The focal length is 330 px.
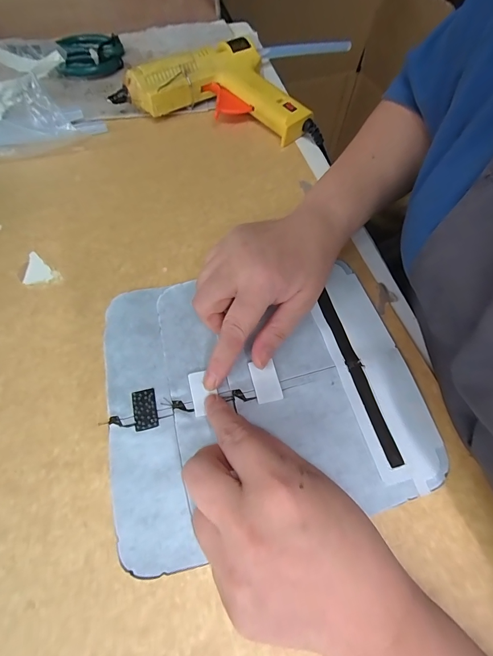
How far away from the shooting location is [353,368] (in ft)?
0.82

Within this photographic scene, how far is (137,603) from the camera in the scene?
0.609 ft

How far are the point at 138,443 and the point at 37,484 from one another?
0.216 ft

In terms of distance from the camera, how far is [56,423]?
0.762 feet

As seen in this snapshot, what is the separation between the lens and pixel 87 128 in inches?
14.54

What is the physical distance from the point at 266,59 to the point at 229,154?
0.580 ft

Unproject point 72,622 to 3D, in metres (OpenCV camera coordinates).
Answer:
(-0.095, 0.162, 0.182)

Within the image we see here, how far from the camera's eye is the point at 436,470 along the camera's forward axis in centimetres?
21.8

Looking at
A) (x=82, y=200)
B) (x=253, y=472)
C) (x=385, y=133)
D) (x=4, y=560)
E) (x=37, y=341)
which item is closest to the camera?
(x=253, y=472)

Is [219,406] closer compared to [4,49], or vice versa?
[219,406]

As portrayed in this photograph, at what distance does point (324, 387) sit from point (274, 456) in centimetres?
8.2

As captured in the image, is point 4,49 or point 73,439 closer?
point 73,439

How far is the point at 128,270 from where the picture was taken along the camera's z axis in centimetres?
29.5

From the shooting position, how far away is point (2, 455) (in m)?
0.22

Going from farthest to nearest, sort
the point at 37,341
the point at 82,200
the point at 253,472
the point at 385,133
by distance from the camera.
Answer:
the point at 82,200
the point at 385,133
the point at 37,341
the point at 253,472

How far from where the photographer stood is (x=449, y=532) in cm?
20.5

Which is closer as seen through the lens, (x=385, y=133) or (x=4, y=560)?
(x=4, y=560)

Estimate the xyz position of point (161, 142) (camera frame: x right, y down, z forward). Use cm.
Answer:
(-9.5, -20.9, 37.4)

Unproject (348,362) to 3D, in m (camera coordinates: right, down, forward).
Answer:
(0.077, 0.026, 0.251)

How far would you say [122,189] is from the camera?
13.31 inches

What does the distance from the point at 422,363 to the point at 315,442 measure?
0.349ft

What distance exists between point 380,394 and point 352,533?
10.6 cm

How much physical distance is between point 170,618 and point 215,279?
0.666 feet
